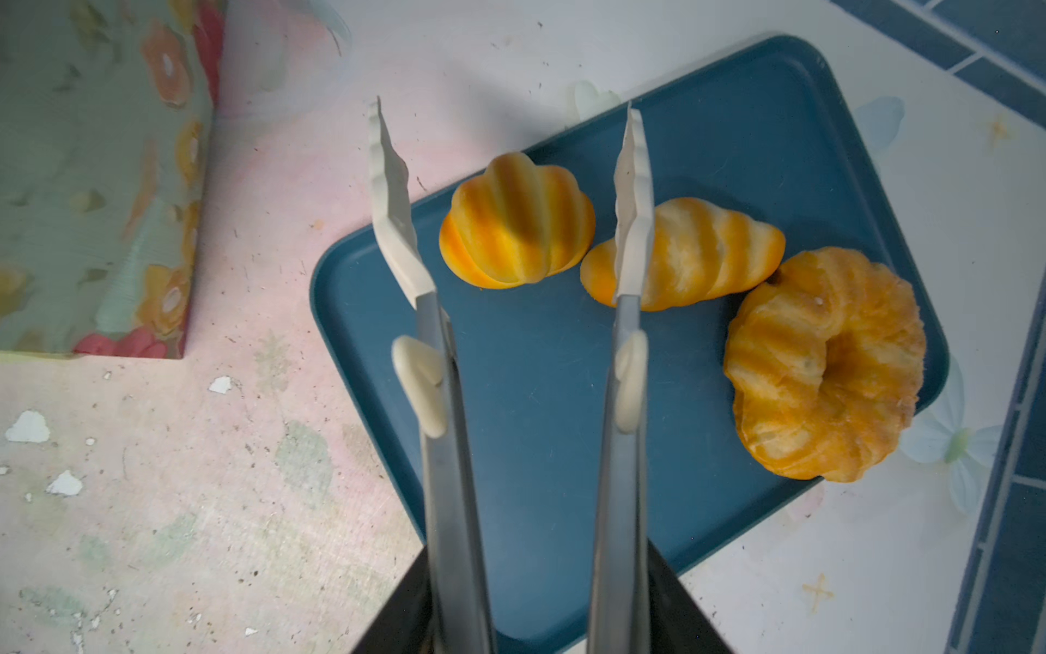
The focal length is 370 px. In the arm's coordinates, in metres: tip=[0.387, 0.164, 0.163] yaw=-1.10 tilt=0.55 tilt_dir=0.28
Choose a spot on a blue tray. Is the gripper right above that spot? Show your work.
Blue tray: pixel (753, 139)
Going straight down, the gripper lands at: (502, 444)
Error right in the picture ≈ 0.178 m
Error up in the picture ≈ 0.196 m
Picture right, in the arm's axes = (cos(yaw), sin(yaw)) = (cos(-1.10), sin(-1.10)) = (0.454, -0.891)
Picture up, in the arm's axes = (-sin(yaw), cos(yaw)) = (0.891, 0.454)
Move = error right × picture right + error up × picture up = 0.178 × (0.454, -0.891) + 0.196 × (0.891, 0.454) = (0.255, -0.070) m
Goal = tip + move = (0.387, 0.164) + (0.255, -0.070) = (0.642, 0.094) m
Length of the move = √(0.255² + (-0.070)²) = 0.264 m
Lined up (within 0.02 m)? 0.264 ≥ 0.02, so no
